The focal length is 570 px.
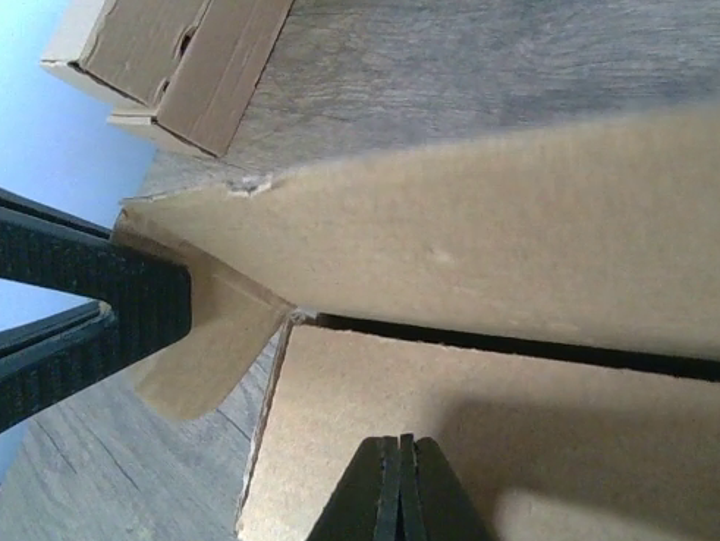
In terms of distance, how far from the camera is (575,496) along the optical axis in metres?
0.082

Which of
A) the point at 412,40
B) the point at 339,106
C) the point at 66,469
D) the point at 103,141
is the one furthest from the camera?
the point at 103,141

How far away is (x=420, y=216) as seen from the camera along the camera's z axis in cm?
7.8

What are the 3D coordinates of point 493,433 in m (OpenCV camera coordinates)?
(0.022, 0.027, 0.093)

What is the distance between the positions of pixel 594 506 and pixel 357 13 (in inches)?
12.98

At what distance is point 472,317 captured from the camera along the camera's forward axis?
0.101 m

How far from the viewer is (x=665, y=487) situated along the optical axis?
7.5cm

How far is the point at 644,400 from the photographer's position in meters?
0.079

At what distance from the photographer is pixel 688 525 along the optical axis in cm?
7.2

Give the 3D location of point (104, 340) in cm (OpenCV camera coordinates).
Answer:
(-4.8, 1.3, 11.1)

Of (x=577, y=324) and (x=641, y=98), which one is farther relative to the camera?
(x=641, y=98)

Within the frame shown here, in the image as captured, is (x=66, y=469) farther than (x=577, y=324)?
Yes

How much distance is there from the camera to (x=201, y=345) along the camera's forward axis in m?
0.129

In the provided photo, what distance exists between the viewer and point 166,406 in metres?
0.132

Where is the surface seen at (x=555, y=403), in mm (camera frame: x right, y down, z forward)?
(31, 21, 88)

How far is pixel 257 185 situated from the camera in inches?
3.40

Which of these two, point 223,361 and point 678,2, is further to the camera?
point 678,2

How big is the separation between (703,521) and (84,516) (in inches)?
15.06

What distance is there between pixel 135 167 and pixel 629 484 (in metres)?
0.547

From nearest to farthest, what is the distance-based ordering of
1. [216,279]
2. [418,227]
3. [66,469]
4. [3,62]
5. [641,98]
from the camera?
[418,227]
[216,279]
[641,98]
[66,469]
[3,62]

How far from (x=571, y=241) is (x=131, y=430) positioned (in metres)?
0.351

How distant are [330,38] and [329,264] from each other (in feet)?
0.960

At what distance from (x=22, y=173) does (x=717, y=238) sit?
0.547 m
